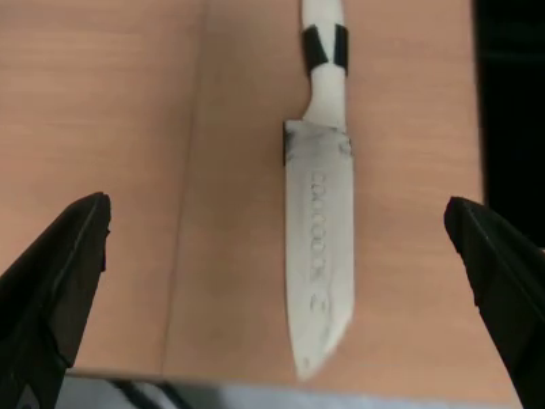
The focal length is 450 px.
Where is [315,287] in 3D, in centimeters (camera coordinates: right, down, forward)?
(2.6, 5.1, 27.1)

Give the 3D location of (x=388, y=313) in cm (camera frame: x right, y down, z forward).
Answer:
(7.2, 6.8, 27.9)

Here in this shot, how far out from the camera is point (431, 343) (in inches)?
10.78

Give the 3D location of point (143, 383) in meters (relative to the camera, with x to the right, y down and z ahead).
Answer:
(-0.079, 0.110, 0.262)

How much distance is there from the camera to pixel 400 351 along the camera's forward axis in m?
0.271

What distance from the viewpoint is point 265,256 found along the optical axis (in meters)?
0.289

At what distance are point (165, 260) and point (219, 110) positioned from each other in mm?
116

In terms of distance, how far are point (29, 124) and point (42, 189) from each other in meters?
0.054

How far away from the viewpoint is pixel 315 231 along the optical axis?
28.1cm

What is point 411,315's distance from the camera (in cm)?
27.8

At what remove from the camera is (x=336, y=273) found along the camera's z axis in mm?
274

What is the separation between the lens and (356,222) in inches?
11.73

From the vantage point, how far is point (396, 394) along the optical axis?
26.4 cm

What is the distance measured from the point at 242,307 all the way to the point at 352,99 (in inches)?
6.67

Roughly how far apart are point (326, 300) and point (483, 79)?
206 mm

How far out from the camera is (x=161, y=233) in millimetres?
292

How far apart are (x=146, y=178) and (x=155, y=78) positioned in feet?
0.270

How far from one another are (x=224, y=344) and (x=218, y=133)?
0.146 metres
